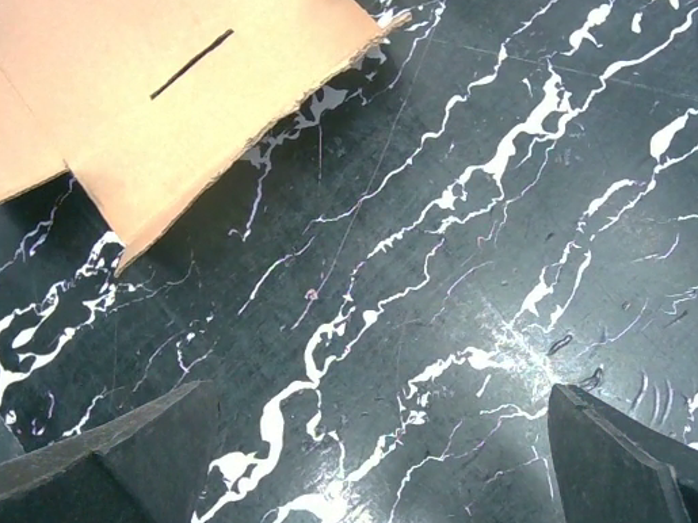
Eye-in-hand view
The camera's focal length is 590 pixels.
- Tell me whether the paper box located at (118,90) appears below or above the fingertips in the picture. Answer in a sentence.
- In the picture, the paper box located at (118,90) is above the fingertips.
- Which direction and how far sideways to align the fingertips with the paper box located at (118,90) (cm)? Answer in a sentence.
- Relative to the jaws, the side-to-side position of the paper box is 15.5 cm to the left.
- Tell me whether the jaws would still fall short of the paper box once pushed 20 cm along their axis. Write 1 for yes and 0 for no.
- 1
